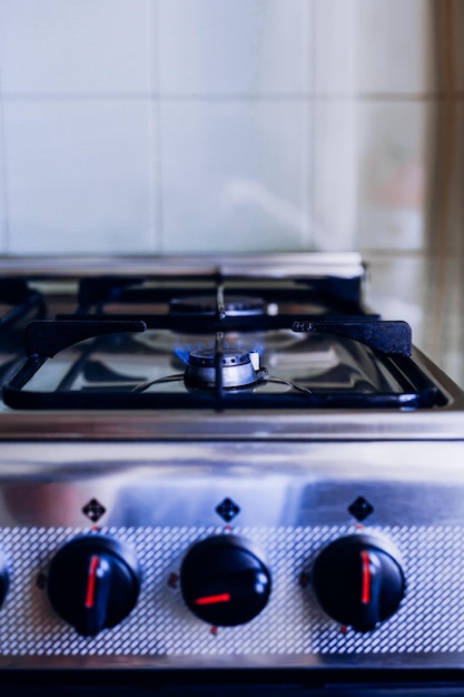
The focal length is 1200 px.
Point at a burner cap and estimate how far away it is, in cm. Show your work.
Pixel: (211, 305)
Opposite edges: (169, 305), (265, 306)
Apparent size = sqrt((265 - 169)**2 + (306 - 305)**2) = 96 px
Physical size ~ 7.0 cm
Distance = focal length * physical size / apparent size = 1200 * 7.0 / 96 = 87.5 cm
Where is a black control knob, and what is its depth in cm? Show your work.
Pixel: (94, 582)
Opposite edges: (82, 634), (104, 536)
Apparent size = sqrt((104 - 82)**2 + (634 - 536)**2) = 100 px
Physical size ~ 5.1 cm
Distance = focal length * physical size / apparent size = 1200 * 5.1 / 100 = 61.2 cm
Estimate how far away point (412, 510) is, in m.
0.631
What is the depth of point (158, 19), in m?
1.008
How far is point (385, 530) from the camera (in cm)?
63.0
